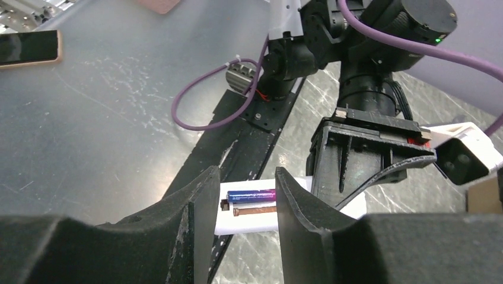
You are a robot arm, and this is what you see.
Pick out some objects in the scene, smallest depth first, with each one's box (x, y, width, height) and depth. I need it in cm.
white plastic tray: [215, 176, 152, 59]; 21.6 cm
brown cylindrical rod: [233, 206, 43, 11]; 21.8 cm
blue cylindrical battery: [227, 189, 49, 15]; 21.9 cm
black smartphone: [0, 30, 62, 39]; 45.3 cm
cardboard box: [467, 177, 36, 37]; 47.5 cm

